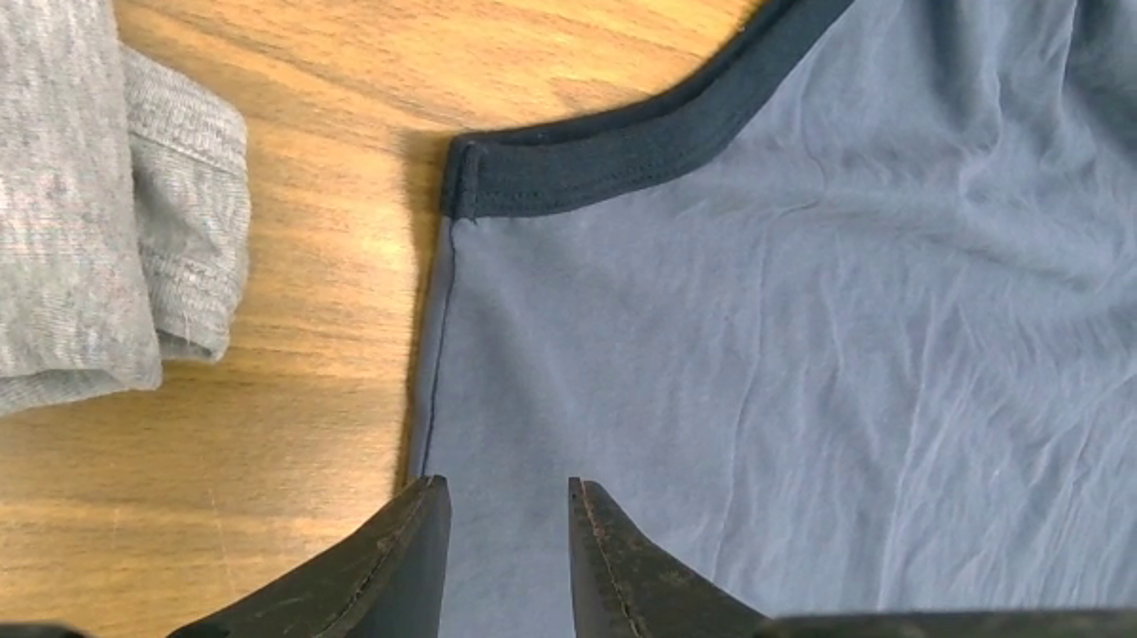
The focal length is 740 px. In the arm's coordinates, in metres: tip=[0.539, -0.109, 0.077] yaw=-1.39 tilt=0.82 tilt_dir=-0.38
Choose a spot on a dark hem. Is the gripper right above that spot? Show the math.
Dark hem: at (554, 167)
Going straight down, the gripper lands at: (410, 431)
Error right in the image ≈ 0.040 m
Error up in the image ≈ 0.068 m
Image right, in the arm's axes = (cos(yaw), sin(yaw)) = (cos(-1.39), sin(-1.39)) = (0.180, -0.984)
Image up, in the arm's axes = (-sin(yaw), cos(yaw)) = (0.984, 0.180)
Move = error right × image right + error up × image up = 0.040 × (0.180, -0.984) + 0.068 × (0.984, 0.180) = (0.074, -0.027) m
Target = tip + move = (0.539, -0.109) + (0.074, -0.027) = (0.613, -0.136) m
Length of the move = √(0.074² + (-0.027)²) = 0.079 m
Lined up (within 0.02 m)? 0.079 ≥ 0.02, so no
